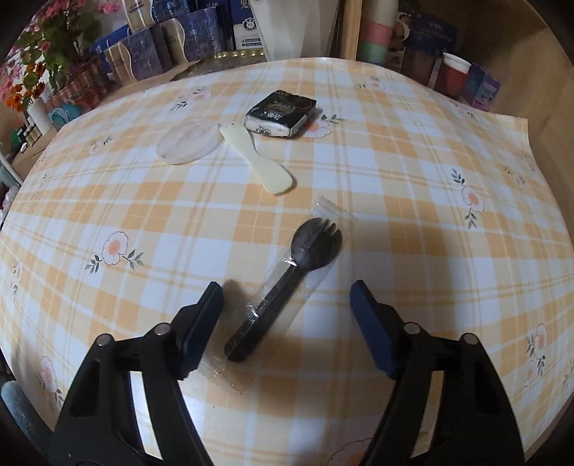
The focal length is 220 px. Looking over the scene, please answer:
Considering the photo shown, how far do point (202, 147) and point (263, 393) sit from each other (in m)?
0.201

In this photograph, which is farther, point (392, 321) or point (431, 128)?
point (431, 128)

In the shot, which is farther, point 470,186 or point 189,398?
point 470,186

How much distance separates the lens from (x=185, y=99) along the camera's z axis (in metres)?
0.250

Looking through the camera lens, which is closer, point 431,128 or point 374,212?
point 374,212

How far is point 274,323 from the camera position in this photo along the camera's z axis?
4.48 inches

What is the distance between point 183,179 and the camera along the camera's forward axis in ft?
0.553

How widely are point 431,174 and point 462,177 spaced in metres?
0.046

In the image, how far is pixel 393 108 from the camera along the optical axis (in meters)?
0.230

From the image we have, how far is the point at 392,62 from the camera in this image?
330 millimetres

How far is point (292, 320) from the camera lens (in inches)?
4.53

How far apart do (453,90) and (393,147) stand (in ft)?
1.116

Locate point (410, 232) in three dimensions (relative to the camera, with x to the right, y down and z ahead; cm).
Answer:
(8.8, 0.2, 14.1)

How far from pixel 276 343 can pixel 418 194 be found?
15.4cm

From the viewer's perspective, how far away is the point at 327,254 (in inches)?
5.25

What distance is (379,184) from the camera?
0.163 meters

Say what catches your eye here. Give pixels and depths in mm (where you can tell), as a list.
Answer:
- clear round lid [187, 142]
- yellow plaid tablecloth [413, 179]: 167 mm
- cream plastic spoon [258, 161]: 175 mm
- black plastic spork [316, 240]: 137 mm
- black tissue pack [280, 115]: 183 mm

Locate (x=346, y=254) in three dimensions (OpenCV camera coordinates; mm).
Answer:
(37, 15, 134)
